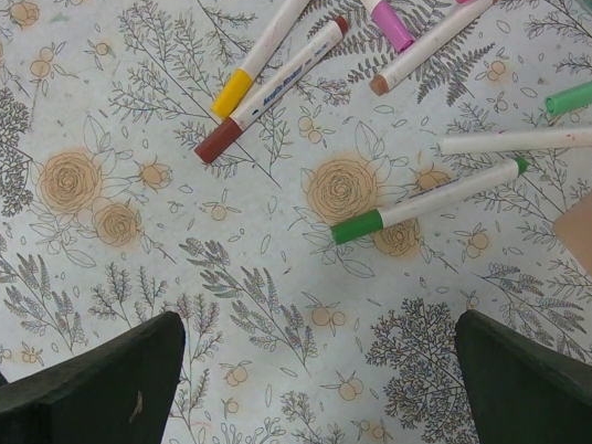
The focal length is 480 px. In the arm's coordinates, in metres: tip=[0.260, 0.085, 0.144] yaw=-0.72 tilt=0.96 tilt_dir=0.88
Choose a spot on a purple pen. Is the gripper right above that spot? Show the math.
Purple pen: at (390, 24)
Spot straight below the gripper: (329, 312)
Gap right in the picture: about 0.038 m
Gap up in the picture: about 0.175 m
Picture right, in the arm's axes = (cos(yaw), sin(yaw)) = (cos(-0.72), sin(-0.72)) = (0.752, -0.659)
Picture up, in the arm's axes = (-sin(yaw), cos(yaw)) = (0.659, 0.752)
Move = gap right * picture right + gap up * picture up = 0.038 * (0.752, -0.659) + 0.175 * (0.659, 0.752) = (0.144, 0.107) m
Target = tip + move = (0.260, 0.085) + (0.144, 0.107) = (0.404, 0.192) m
Length of the move = sqrt(0.144^2 + 0.107^2) = 0.179 m
Lined up (within 0.02 m)? 0.179 >= 0.02, so no
